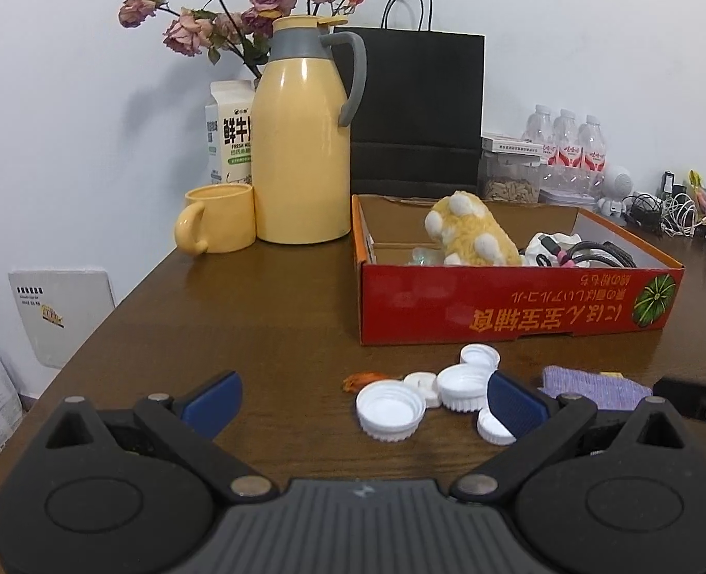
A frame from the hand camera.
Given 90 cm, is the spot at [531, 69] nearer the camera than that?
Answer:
Yes.
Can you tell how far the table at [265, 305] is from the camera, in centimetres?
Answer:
37.1 cm.
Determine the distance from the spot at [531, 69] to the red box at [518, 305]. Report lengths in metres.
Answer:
0.616 m.
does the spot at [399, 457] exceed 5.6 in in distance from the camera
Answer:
Yes.
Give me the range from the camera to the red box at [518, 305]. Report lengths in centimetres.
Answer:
28.8 cm.
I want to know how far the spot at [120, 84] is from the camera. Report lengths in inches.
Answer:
25.1 in.
